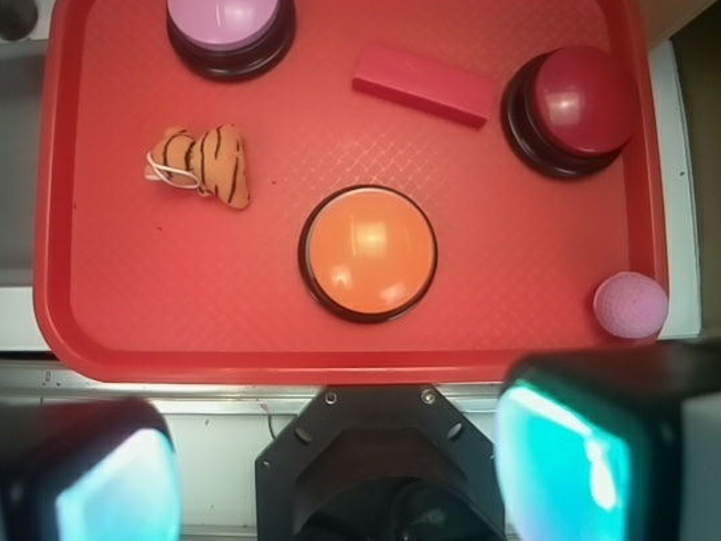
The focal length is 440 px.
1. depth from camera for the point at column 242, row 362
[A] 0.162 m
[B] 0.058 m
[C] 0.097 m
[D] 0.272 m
D
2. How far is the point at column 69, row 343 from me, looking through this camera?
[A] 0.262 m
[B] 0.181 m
A
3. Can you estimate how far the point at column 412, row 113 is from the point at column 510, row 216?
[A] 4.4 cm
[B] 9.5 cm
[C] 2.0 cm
B
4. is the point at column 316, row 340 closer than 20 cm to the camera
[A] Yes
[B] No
B
